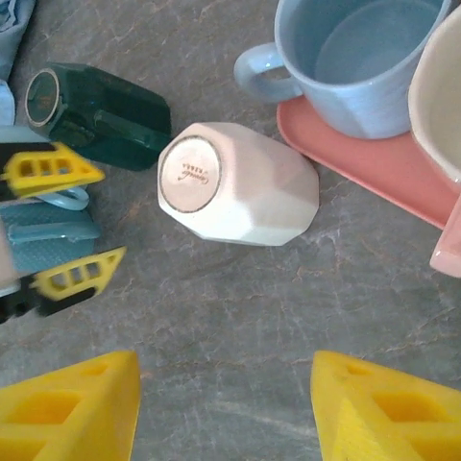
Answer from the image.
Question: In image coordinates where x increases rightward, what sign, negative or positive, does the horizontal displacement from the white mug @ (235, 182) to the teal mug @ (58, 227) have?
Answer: Negative.

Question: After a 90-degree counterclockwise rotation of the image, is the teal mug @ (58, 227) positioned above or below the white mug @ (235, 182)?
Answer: Below.

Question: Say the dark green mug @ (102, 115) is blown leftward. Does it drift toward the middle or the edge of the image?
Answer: The edge.

